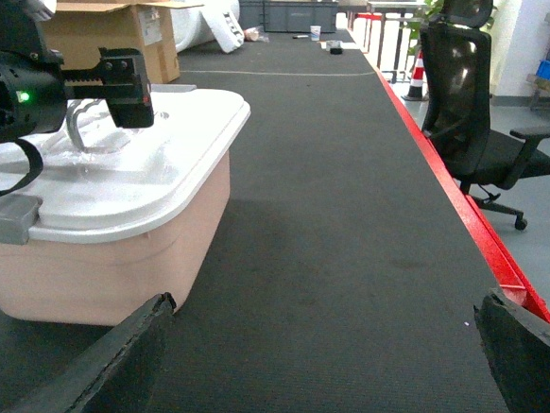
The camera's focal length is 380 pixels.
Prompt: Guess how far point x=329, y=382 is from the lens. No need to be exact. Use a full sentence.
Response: The distance from the camera to point x=329, y=382 is 32 cm.

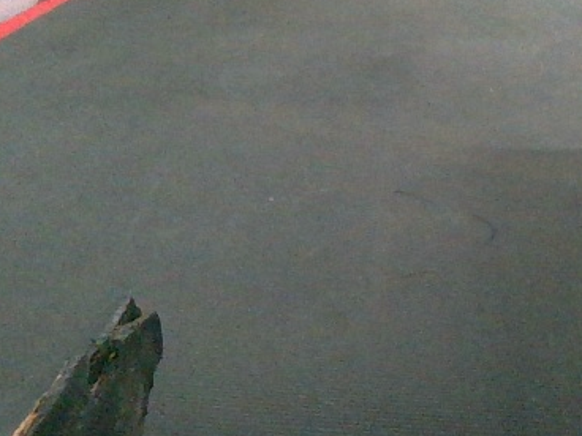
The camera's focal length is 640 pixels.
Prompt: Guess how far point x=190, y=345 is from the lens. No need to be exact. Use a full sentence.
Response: The distance from the camera to point x=190, y=345 is 40 cm.

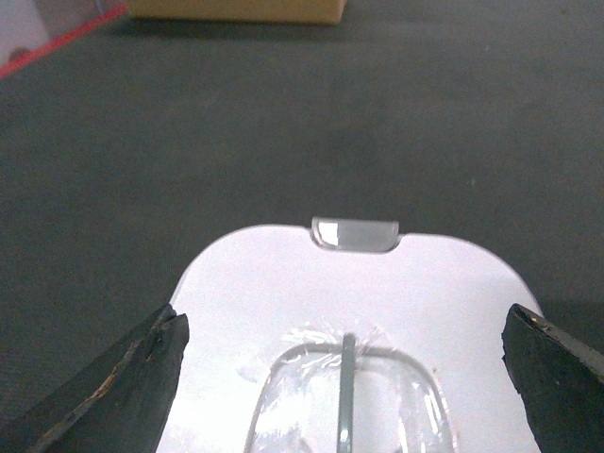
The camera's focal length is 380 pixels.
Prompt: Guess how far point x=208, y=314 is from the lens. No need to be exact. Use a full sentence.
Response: The distance from the camera to point x=208, y=314 is 22 cm.

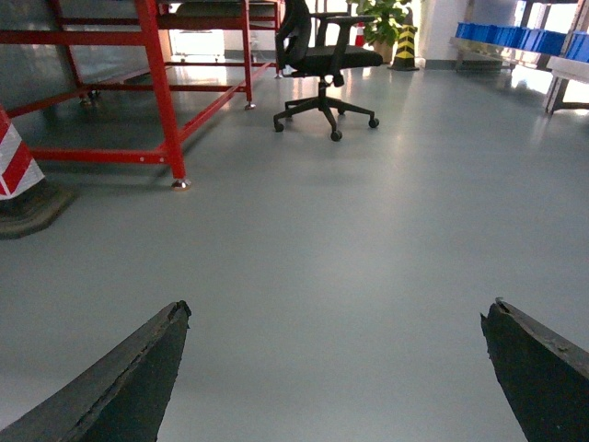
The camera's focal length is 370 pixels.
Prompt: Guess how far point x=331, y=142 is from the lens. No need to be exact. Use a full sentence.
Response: The distance from the camera to point x=331, y=142 is 203 cm.

